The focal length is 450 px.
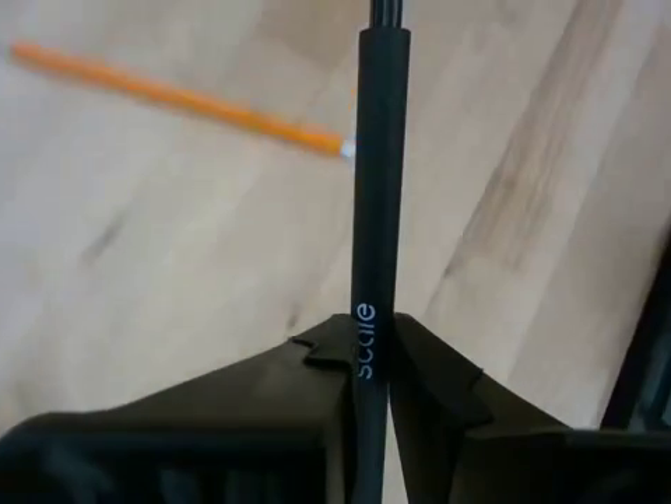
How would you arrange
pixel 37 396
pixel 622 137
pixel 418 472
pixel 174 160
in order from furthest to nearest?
1. pixel 622 137
2. pixel 174 160
3. pixel 37 396
4. pixel 418 472

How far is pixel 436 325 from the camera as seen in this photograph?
0.207m

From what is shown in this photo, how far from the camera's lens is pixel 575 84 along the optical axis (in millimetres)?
249

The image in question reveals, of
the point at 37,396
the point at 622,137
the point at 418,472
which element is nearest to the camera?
the point at 418,472

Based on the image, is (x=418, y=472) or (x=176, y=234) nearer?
(x=418, y=472)

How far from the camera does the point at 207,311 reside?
0.190 m

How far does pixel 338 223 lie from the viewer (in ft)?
0.686

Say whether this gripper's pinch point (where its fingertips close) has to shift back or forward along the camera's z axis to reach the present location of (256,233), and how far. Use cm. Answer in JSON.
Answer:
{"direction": "forward", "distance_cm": 9.1}

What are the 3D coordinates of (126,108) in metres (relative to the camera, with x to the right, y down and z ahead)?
(-0.096, -0.066, 0.203)

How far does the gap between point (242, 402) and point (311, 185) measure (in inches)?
6.45

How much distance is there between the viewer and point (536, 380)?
0.210m

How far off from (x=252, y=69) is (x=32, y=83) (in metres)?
0.100

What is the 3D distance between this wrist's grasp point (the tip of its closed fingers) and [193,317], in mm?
102

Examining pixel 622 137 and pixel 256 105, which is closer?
pixel 256 105

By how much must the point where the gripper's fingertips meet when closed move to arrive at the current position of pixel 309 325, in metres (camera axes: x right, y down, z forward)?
(-0.015, 0.012, 0.087)

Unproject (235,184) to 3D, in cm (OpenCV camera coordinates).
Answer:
(-4.6, -3.1, 20.4)

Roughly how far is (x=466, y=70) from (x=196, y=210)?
155mm

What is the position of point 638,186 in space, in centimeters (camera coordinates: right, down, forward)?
(15.7, -3.4, 24.2)

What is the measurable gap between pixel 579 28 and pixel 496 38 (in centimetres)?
5.1

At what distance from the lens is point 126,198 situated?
194mm

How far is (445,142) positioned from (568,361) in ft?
0.390

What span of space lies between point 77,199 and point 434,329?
0.550ft

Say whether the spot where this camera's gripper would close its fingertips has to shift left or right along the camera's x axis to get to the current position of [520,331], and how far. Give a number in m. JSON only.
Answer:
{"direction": "right", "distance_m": 0.081}

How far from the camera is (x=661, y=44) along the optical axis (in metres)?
0.266

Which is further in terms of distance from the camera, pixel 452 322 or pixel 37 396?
pixel 452 322

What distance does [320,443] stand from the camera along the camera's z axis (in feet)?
0.116

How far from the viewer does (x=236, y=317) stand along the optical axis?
19.2 cm
